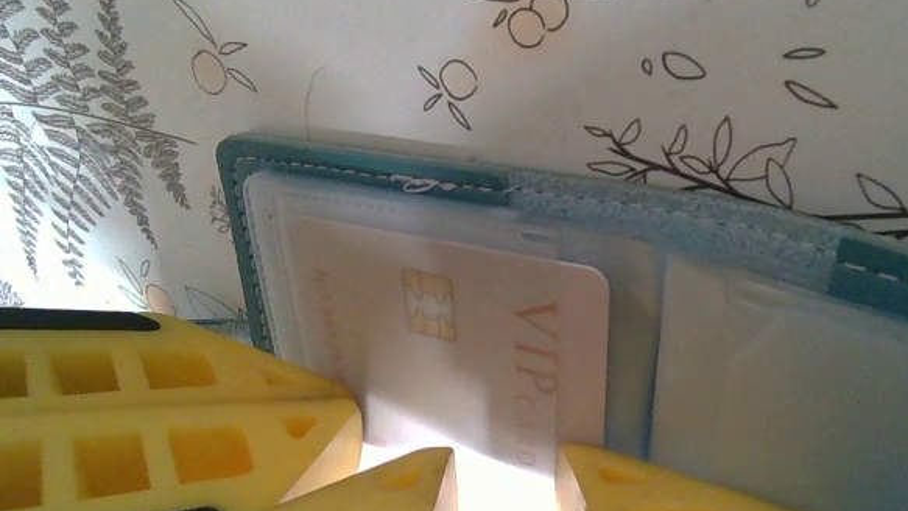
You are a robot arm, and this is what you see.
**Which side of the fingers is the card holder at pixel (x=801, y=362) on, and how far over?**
3.2 centimeters to the right

